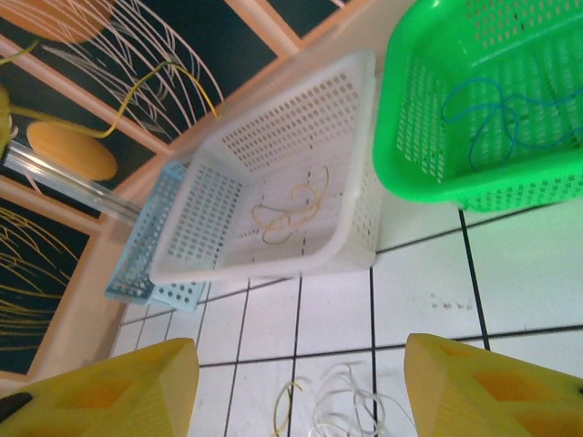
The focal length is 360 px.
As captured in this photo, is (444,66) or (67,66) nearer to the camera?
(444,66)

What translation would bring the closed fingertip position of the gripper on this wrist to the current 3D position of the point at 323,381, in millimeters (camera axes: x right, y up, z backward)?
(31, -126, -266)

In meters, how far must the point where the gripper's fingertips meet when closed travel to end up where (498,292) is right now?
0.26

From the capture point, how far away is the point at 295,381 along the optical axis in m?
0.38

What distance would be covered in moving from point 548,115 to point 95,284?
873 millimetres

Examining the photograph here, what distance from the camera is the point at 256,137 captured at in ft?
1.83

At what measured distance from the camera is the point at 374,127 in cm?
33.2

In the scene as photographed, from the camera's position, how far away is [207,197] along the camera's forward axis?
58.7 centimetres

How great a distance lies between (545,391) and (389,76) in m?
0.34

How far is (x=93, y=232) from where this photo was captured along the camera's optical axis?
847 mm

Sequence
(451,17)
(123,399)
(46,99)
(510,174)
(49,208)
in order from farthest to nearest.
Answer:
1. (49,208)
2. (46,99)
3. (451,17)
4. (510,174)
5. (123,399)

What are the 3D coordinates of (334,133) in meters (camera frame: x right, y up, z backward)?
(0.060, 0.122, -0.495)

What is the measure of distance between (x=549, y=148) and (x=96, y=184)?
87.4 cm

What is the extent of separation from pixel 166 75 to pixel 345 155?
323mm

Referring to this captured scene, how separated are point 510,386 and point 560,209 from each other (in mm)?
277

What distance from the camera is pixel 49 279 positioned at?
0.75 meters

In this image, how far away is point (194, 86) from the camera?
1.931 feet

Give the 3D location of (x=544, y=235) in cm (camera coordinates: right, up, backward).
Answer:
(20.1, -1.0, -28.2)

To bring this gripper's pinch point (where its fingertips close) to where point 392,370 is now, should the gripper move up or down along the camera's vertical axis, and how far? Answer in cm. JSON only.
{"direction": "down", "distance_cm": 9.7}

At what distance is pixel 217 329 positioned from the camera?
520mm

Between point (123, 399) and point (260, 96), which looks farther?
point (260, 96)

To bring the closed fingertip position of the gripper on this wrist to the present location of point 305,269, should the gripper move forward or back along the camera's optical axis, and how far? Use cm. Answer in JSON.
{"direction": "forward", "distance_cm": 20.9}

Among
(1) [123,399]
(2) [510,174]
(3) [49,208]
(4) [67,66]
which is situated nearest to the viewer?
(1) [123,399]

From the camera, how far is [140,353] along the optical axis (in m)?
0.08

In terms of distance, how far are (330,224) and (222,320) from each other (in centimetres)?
21.4

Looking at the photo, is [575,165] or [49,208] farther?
[49,208]

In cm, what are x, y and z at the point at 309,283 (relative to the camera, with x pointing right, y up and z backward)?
(2.2, -7.4, -43.5)
